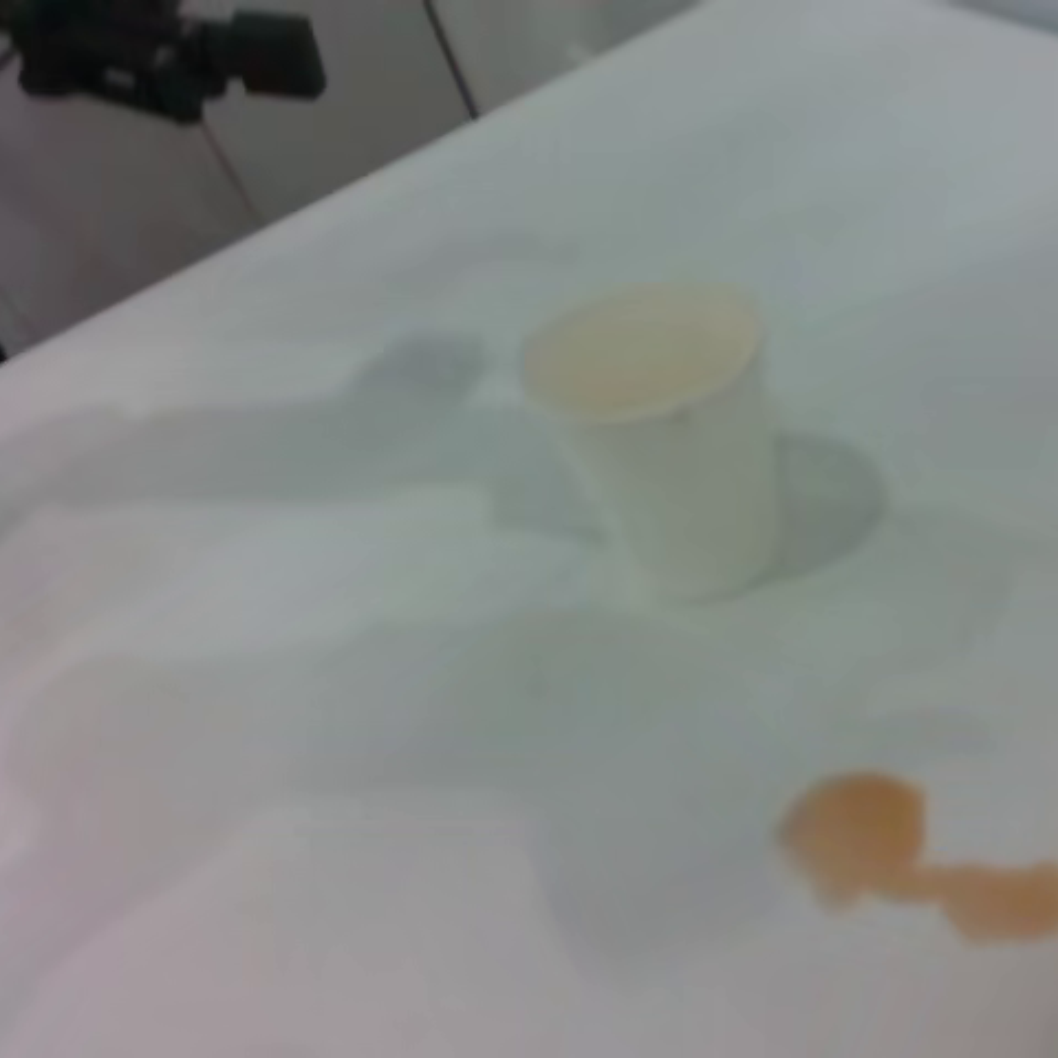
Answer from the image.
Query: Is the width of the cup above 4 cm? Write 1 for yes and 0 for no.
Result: 1
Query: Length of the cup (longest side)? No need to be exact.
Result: 10 cm
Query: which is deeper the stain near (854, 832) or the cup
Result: the cup
